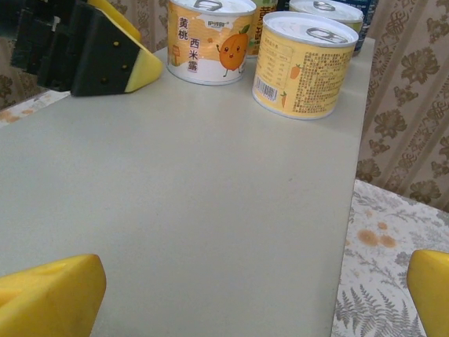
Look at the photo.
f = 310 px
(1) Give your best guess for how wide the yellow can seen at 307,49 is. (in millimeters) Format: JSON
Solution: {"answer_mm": 68}
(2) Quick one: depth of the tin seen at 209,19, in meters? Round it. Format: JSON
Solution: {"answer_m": 0.23}
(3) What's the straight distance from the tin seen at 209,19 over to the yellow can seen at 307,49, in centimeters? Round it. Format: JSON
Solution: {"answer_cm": 8}
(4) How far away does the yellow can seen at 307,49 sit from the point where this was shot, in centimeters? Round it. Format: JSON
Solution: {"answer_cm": 21}
